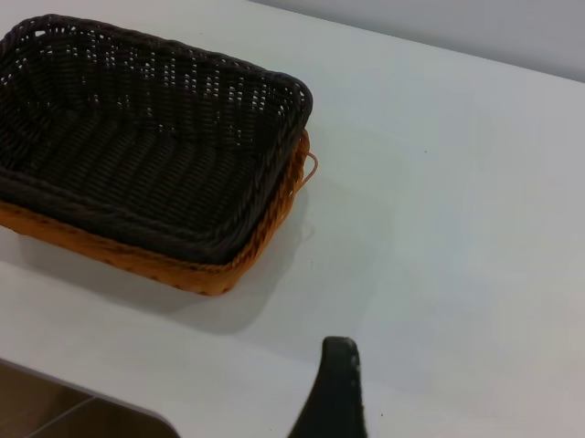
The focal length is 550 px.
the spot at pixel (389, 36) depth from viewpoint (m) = 0.77
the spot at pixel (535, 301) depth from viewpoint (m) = 0.54
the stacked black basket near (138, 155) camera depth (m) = 0.60
